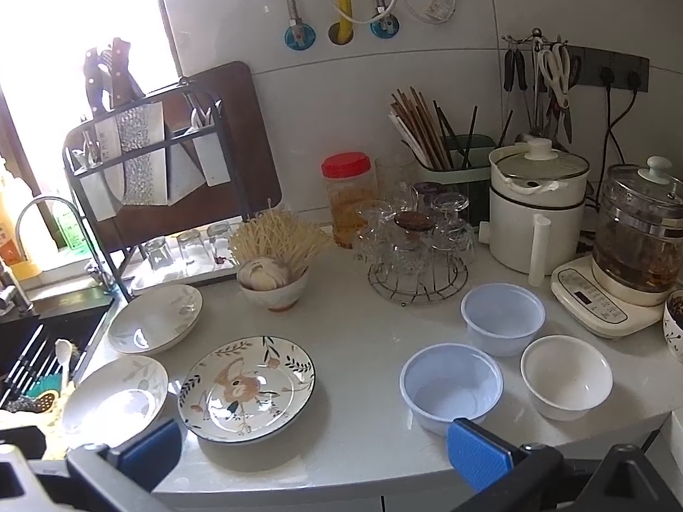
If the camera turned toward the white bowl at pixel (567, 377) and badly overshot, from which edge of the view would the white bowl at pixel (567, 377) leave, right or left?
left
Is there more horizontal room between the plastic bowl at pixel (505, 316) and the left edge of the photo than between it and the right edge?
yes
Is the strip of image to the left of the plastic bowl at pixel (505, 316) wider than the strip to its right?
yes
